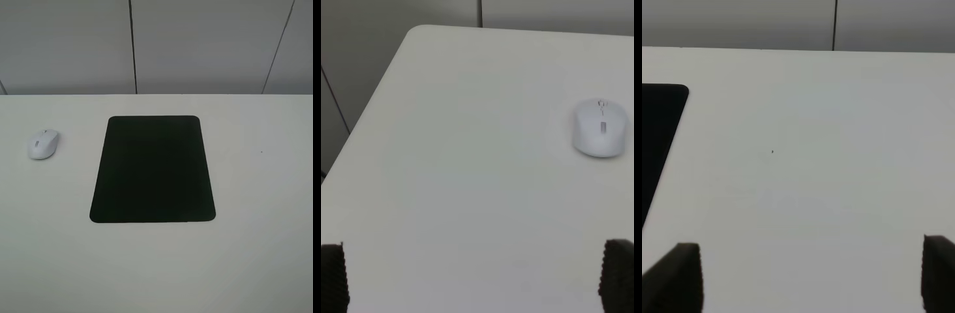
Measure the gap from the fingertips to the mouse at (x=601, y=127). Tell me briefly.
Looks like 0.358 metres.
